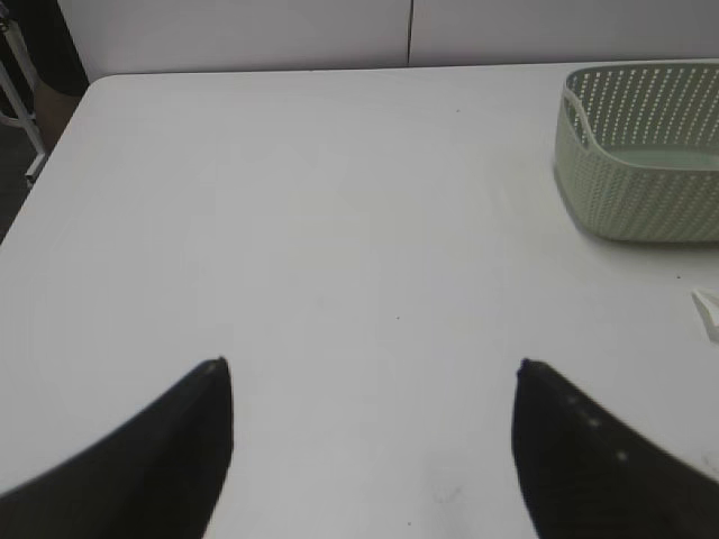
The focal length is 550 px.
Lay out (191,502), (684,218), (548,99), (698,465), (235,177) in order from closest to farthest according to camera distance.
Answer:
(191,502), (698,465), (684,218), (235,177), (548,99)

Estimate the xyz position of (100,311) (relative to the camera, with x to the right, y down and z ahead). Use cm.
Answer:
(-20.1, 4.7, 43.3)

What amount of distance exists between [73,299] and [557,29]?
63.2 cm

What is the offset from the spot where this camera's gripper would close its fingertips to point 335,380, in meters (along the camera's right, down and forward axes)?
(-0.019, 0.059, 0.269)

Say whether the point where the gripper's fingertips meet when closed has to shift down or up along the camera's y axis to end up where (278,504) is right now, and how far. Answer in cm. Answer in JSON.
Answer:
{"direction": "down", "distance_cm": 11.9}

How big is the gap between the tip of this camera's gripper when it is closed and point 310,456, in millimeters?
253

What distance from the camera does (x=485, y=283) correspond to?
1.475ft

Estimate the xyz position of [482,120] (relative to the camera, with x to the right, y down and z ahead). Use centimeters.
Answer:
(13.6, -14.4, 61.1)

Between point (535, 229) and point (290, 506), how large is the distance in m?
0.307

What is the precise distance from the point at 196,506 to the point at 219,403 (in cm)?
1.9

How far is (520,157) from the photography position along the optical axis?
0.564 m

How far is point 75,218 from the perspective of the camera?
1.671ft

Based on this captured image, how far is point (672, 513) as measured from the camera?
6.6 centimetres

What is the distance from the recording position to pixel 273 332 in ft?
1.369

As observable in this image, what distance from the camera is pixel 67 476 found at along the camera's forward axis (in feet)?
0.245

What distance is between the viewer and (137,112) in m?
0.631

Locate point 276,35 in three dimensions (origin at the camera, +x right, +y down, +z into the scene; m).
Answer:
(-0.101, -0.264, 0.680)

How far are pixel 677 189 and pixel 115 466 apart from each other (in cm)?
44.3

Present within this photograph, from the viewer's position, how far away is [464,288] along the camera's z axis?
44.6 cm

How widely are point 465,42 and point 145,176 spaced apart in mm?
427

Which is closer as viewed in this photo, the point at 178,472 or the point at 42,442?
the point at 178,472

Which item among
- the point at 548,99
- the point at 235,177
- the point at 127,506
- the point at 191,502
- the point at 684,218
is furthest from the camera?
the point at 548,99

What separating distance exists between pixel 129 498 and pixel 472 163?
0.523m

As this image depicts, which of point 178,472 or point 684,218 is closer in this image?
point 178,472

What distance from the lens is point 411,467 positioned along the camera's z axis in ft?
1.137

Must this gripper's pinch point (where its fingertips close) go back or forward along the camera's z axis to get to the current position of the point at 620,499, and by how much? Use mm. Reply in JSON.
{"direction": "back", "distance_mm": 47}

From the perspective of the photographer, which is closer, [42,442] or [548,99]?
[42,442]
